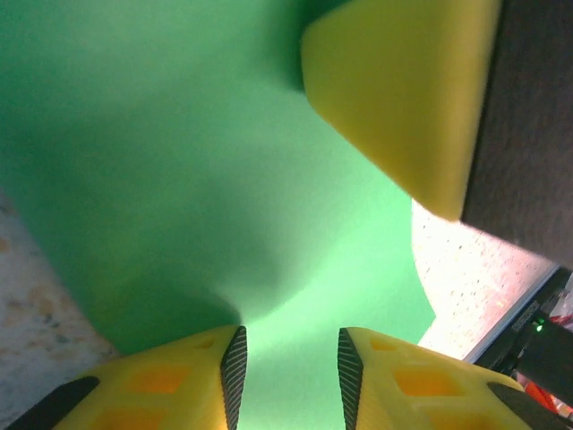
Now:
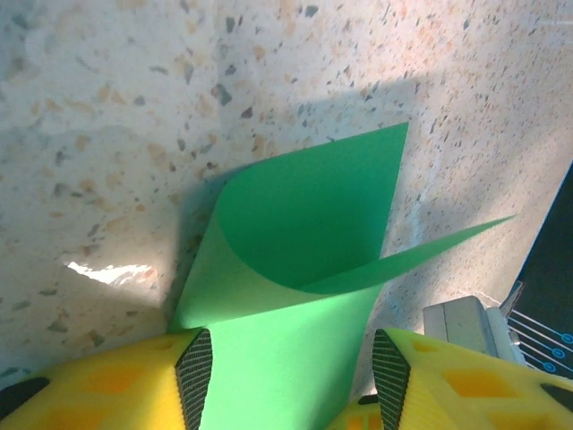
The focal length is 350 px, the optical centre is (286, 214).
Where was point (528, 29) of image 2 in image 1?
out of view
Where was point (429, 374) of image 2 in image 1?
on the gripper
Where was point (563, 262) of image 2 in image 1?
out of view
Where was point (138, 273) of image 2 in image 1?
moved
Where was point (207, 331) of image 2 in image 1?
on the gripper
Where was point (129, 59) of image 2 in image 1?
out of view
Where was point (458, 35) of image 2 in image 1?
out of view
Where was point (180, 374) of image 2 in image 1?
on the gripper
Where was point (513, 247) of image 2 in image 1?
out of view
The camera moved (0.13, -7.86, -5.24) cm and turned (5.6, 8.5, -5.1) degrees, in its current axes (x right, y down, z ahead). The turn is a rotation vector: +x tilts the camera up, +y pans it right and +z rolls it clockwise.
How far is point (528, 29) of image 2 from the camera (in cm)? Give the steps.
Same point in image 1: out of view, so can't triangulate
Estimated depth ≈ 16.2 cm
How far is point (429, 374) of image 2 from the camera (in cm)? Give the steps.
Same point in image 1: it moves with the camera, so can't triangulate
Estimated depth ≈ 6.4 cm
